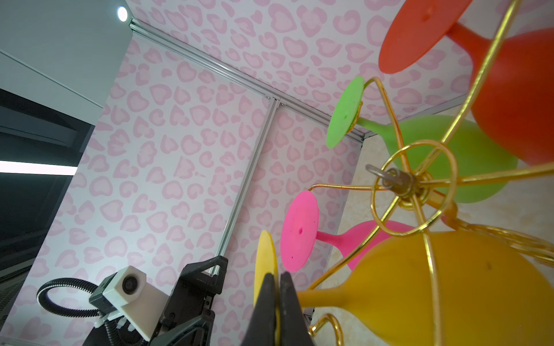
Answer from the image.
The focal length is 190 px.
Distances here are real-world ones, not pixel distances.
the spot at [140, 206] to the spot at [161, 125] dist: 11.1 inches
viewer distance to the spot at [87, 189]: 26.0 inches
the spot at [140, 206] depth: 27.2 inches
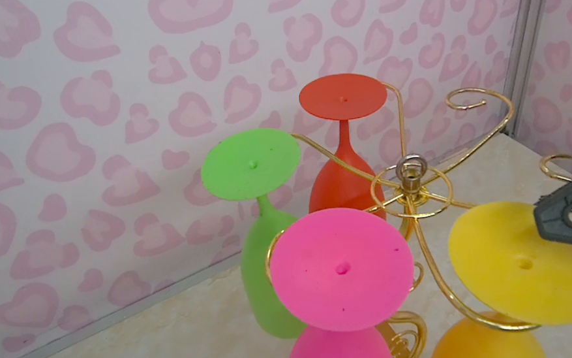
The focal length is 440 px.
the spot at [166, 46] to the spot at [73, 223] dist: 9.8 inches
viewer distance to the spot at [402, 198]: 12.1 inches
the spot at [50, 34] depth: 19.3 inches
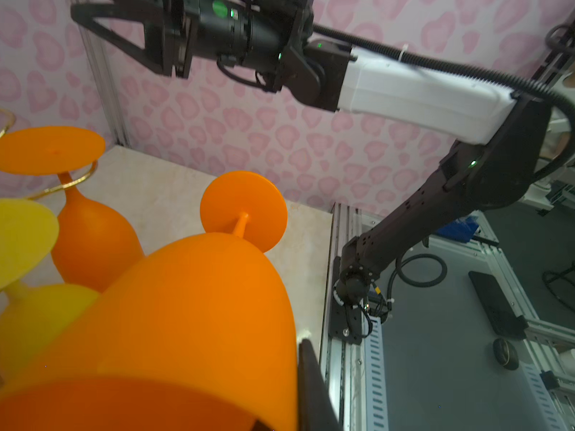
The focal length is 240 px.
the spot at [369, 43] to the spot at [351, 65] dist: 1.6 inches
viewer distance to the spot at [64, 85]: 23.9 inches
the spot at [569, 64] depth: 17.3 inches
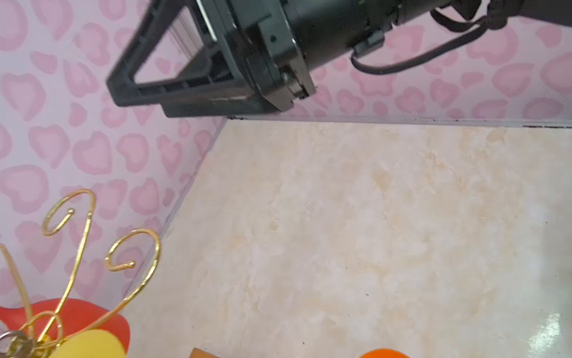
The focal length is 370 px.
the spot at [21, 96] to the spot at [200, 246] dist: 13.9 inches
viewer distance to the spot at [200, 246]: 27.9 inches
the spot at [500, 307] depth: 17.5 inches
